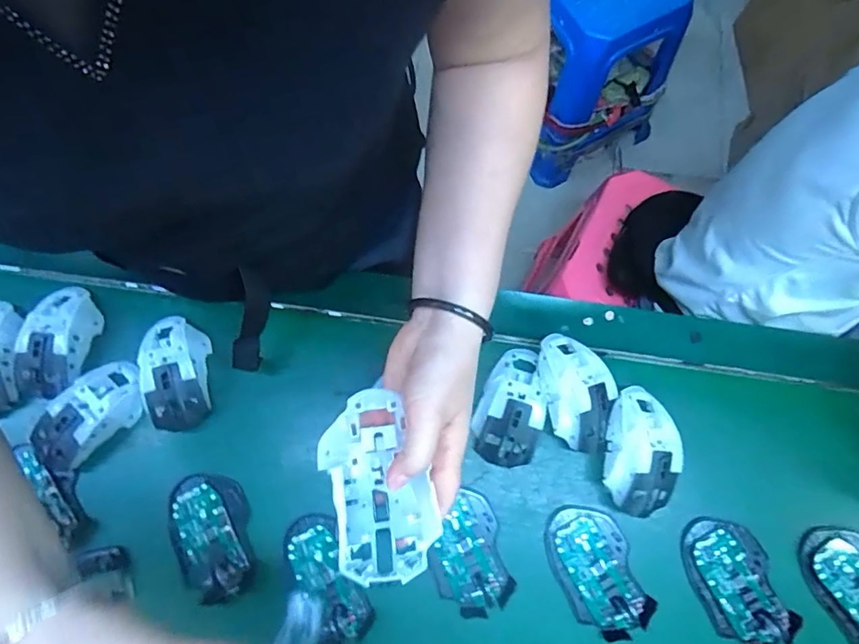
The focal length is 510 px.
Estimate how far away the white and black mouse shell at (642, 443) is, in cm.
48.1
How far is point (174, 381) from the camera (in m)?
0.49
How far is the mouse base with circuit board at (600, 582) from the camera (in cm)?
47.2
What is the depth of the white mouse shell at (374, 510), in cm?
33.0
